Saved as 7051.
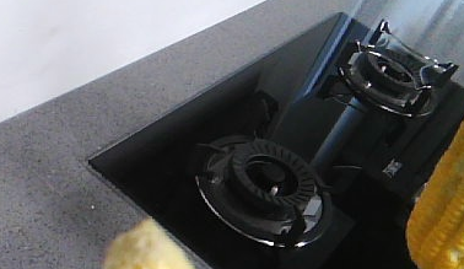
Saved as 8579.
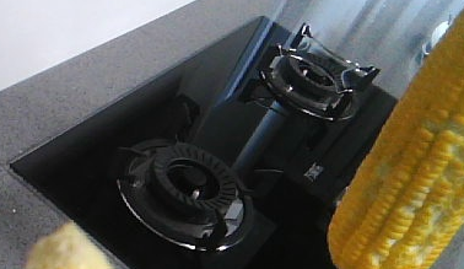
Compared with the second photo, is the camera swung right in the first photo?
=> no
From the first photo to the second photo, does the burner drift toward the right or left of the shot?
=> left
